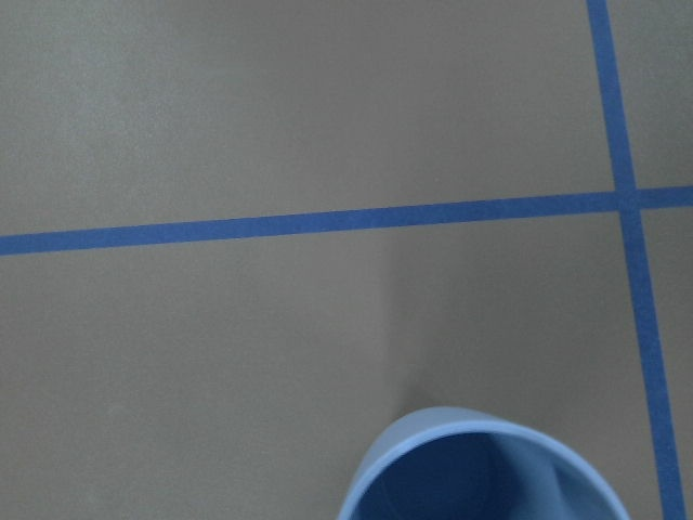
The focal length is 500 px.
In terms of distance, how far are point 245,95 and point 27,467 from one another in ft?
0.69

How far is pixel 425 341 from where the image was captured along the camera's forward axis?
0.777ft

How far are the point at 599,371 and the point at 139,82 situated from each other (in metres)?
0.27

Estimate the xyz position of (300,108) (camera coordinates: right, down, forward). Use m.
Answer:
(-0.024, -0.078, 0.255)

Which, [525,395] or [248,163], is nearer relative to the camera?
[525,395]

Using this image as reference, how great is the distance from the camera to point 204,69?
26.1 cm

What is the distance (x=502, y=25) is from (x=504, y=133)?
5.8 cm

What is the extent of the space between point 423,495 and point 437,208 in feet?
0.43

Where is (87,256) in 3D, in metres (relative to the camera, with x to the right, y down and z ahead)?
(-0.129, -0.003, 0.250)

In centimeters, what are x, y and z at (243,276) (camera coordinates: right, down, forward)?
(-5.1, 0.7, 24.5)

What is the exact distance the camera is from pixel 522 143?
0.25m

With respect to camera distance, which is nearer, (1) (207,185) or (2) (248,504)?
(2) (248,504)

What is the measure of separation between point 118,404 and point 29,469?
52mm

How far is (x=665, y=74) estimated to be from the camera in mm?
248

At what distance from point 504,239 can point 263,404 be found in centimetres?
13.8

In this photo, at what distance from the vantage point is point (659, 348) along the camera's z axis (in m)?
0.23

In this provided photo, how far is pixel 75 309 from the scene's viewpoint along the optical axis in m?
0.25

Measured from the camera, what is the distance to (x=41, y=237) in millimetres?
252

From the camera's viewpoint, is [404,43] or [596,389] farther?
[404,43]

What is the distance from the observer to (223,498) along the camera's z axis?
23.2cm

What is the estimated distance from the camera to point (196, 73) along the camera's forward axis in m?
0.26
